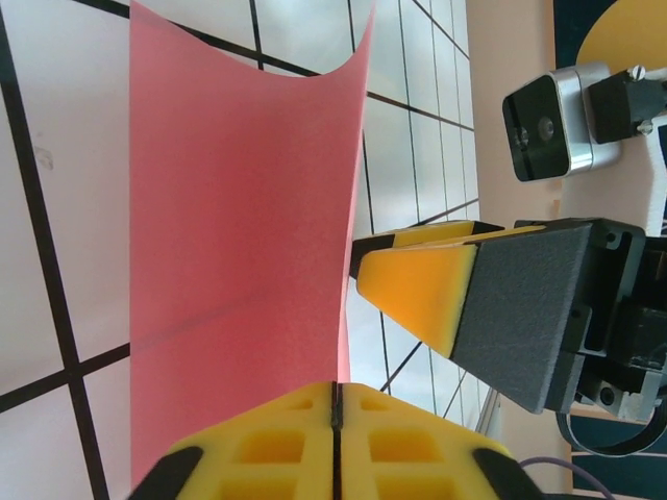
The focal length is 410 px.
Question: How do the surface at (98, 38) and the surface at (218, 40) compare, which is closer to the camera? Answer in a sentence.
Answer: The surface at (98, 38) is closest.

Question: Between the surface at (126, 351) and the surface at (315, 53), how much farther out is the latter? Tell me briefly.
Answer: 98 millimeters behind.

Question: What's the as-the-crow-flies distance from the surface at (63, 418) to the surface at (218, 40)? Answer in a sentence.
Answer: That's roughly 137 millimeters.

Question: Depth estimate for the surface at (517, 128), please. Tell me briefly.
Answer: 185 millimeters, roughly.

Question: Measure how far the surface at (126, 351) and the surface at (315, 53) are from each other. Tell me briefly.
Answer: ~175 millimeters

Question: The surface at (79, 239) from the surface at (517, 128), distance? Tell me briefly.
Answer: Approximately 177 millimeters.

